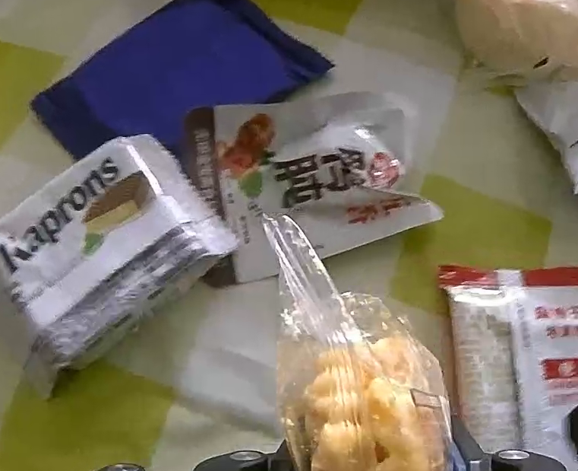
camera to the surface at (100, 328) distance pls about 17.2 centimetres
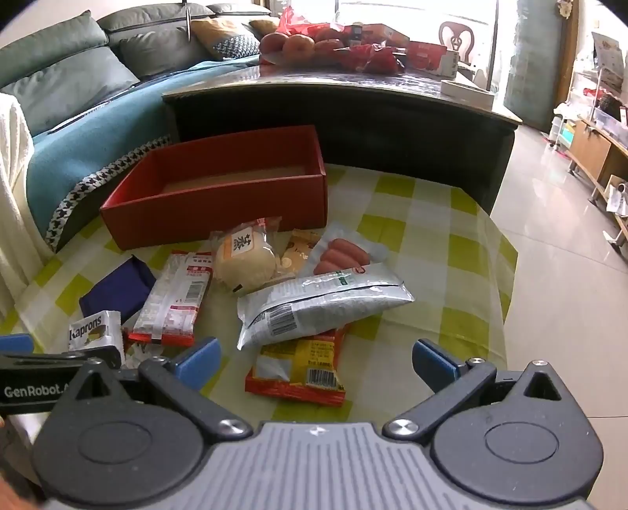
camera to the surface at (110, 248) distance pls about 33.9 centimetres
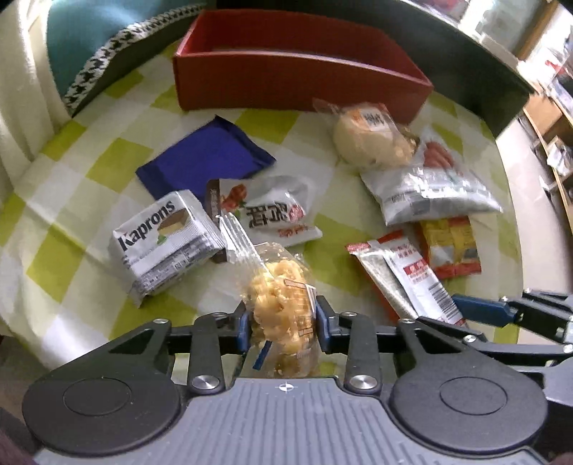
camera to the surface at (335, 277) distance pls about 20.8 centimetres
